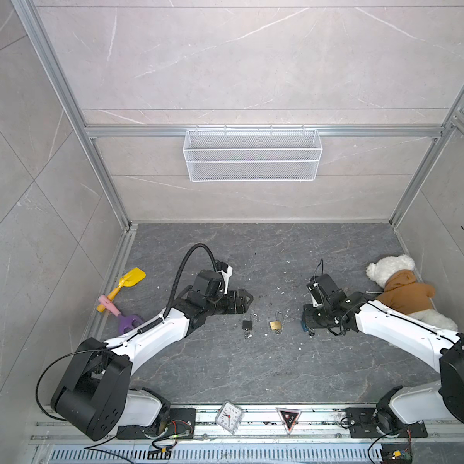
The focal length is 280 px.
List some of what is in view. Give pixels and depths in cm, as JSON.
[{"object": "small white clock", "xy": [229, 416], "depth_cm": 74.5}, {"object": "pink purple toy shovel", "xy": [123, 320], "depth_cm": 94.0}, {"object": "red triangle warning sign", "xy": [290, 416], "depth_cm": 75.8}, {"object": "yellow toy shovel", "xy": [137, 274], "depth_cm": 105.5}, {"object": "white wire mesh basket", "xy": [207, 159], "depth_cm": 95.6}]
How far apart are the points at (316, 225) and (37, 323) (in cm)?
102.3
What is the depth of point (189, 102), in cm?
87.5
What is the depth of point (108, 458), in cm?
70.4
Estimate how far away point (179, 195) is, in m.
1.155
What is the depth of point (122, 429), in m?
0.735
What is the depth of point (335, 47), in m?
0.768
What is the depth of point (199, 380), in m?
0.822
